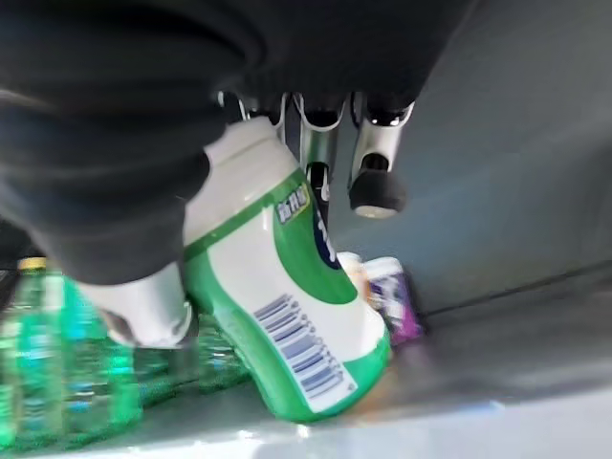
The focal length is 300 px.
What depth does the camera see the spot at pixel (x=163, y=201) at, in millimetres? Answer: The spot at pixel (x=163, y=201) appears at a camera distance of 63 millimetres.
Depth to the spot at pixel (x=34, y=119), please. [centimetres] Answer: The spot at pixel (x=34, y=119) appears at a camera distance of 4.6 centimetres.
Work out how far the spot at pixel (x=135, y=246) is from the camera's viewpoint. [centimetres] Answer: In camera coordinates, the spot at pixel (x=135, y=246) has a depth of 6.7 centimetres.
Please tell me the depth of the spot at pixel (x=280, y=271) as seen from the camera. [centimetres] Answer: The spot at pixel (x=280, y=271) is at a depth of 9.2 centimetres.
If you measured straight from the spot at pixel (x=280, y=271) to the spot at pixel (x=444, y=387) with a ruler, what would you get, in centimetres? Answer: The actual distance between the spot at pixel (x=280, y=271) and the spot at pixel (x=444, y=387) is close to 6.9 centimetres.
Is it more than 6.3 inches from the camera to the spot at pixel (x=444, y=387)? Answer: no
